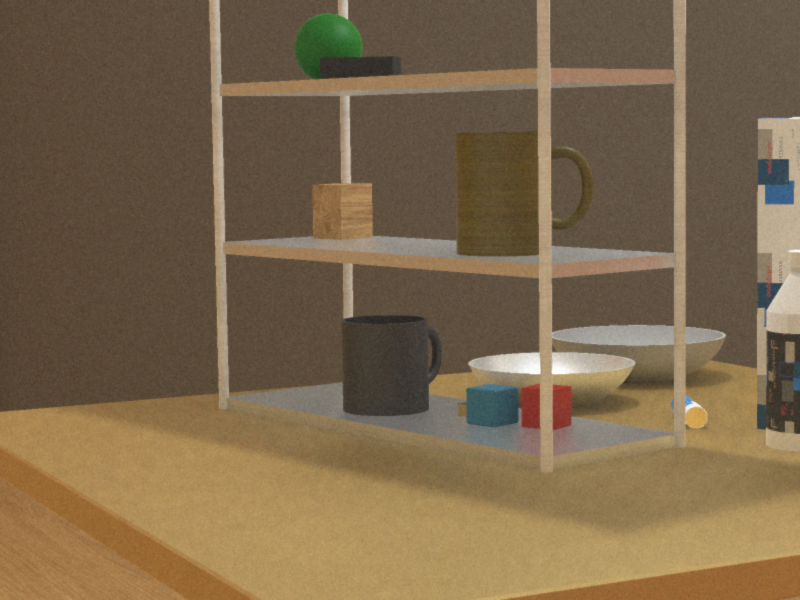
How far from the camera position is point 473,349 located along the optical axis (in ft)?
16.825

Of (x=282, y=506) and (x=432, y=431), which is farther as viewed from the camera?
(x=432, y=431)

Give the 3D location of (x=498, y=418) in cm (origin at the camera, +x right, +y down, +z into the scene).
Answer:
(8.7, 10.5, 158.8)

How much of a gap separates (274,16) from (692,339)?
3510 mm

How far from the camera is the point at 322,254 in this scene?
164.8 cm

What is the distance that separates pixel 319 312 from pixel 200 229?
0.484 metres

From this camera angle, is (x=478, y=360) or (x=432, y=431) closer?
(x=432, y=431)

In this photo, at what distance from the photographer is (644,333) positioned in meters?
2.048

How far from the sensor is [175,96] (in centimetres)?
553.0

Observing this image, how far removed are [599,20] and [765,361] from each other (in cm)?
335.1

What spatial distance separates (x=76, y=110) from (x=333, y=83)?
4228mm

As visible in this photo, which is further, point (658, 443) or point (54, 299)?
point (54, 299)

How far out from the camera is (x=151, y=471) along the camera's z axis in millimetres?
1464

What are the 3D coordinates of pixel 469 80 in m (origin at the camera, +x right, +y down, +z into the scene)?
(0.057, -0.180, 1.478)

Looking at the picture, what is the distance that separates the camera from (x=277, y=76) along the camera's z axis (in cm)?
535.2

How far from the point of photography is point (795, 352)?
4.933 ft

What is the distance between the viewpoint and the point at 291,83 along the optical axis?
1.666 metres
